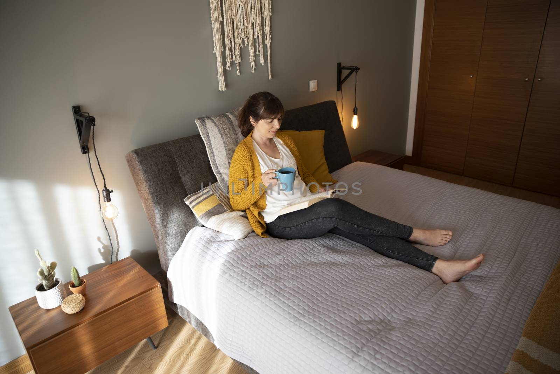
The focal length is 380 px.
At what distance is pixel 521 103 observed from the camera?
3277mm

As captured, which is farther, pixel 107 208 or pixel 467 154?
pixel 467 154

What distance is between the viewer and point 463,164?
3816 millimetres

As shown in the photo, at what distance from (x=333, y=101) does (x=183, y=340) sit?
187 centimetres

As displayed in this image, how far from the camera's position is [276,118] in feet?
6.28

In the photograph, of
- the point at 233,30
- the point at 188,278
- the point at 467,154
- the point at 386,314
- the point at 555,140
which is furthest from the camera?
the point at 467,154

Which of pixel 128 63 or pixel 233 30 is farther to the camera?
pixel 233 30

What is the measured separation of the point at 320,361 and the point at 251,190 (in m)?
0.87

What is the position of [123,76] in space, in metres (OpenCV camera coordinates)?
(-0.78, -0.55, 1.88)

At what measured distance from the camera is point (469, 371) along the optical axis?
1099 mm

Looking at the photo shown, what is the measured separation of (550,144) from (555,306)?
2489 millimetres

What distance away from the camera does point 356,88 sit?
10.8ft

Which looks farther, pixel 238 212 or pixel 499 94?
pixel 499 94

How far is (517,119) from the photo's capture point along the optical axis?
10.9 ft

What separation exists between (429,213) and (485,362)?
1.02 meters

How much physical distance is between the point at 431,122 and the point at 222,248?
3.01 m

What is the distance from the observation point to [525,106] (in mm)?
3266

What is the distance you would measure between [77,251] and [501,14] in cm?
362

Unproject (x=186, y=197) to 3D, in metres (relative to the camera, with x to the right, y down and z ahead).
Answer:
(-0.48, 0.05, 1.94)

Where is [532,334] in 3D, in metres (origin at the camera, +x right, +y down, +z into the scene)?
(0.78, 0.46, 1.18)

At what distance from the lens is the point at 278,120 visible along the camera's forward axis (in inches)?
76.2

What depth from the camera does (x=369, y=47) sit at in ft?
10.8

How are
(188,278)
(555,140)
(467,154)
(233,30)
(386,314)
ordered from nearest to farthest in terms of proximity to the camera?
(386,314) < (188,278) < (233,30) < (555,140) < (467,154)
